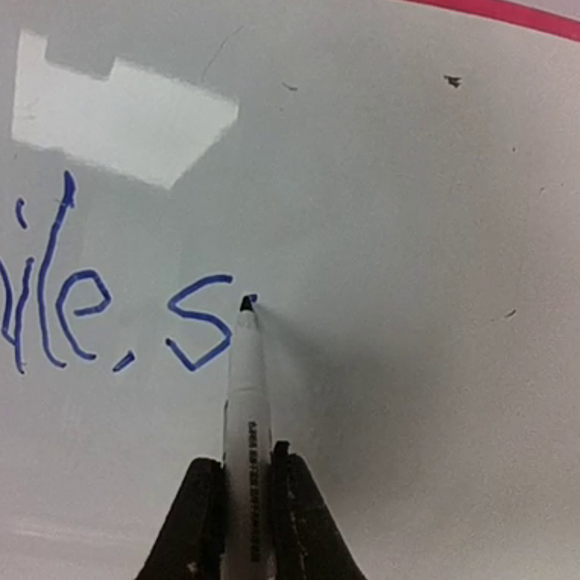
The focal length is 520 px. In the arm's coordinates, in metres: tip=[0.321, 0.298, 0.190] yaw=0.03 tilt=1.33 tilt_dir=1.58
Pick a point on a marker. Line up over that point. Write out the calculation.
Marker: at (246, 557)
Going straight down, the gripper lands at: (255, 479)
Error right in the image ≈ -0.003 m
Error up in the image ≈ -0.020 m
Image right, in the arm's axes = (cos(yaw), sin(yaw)) = (cos(0.03), sin(0.03)) = (1.000, 0.030)
Image up, in the arm's axes = (-sin(yaw), cos(yaw)) = (-0.030, 1.000)
Move = error right × image right + error up × image up = -0.003 × (1.000, 0.030) + (-0.020) × (-0.030, 1.000) = (-0.002, -0.020) m
Target = tip + move = (0.321, 0.298) + (-0.002, -0.020) = (0.319, 0.278) m
Length of the move = √((-0.002)² + (-0.020)²) = 0.02010 m
Lined up before the move (within 0.02 m)? 0.02010 ≥ 0.02, so no
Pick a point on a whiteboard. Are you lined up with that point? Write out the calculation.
Whiteboard: at (472, 208)
Going straight down, the gripper lands at: (255, 479)
Error right in the image ≈ 0.058 m
Error up in the image ≈ 0.063 m
Image right, in the arm's axes = (cos(yaw), sin(yaw)) = (cos(0.03), sin(0.03)) = (1.000, 0.030)
Image up, in the arm's axes = (-sin(yaw), cos(yaw)) = (-0.030, 1.000)
Move = error right × image right + error up × image up = 0.058 × (1.000, 0.030) + 0.063 × (-0.030, 1.000) = (0.056, 0.065) m
Target = tip + move = (0.321, 0.298) + (0.056, 0.065) = (0.377, 0.363) m
Length of the move = √(0.056² + 0.065²) = 0.086 m
Lined up (within 0.02 m)? 0.086 ≥ 0.02, so no
